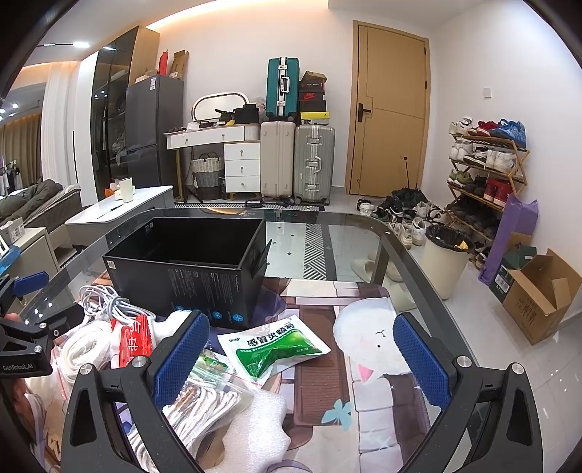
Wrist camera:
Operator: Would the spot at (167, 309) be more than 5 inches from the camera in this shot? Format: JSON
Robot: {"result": true}
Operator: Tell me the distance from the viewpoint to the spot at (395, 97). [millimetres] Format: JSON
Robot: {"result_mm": 1845}
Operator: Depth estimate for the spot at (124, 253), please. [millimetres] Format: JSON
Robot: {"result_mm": 216}
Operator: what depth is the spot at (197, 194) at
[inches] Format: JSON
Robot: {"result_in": 83.7}
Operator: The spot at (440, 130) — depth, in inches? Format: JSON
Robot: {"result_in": 69.9}
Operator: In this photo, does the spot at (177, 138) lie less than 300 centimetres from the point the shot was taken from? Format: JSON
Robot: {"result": true}
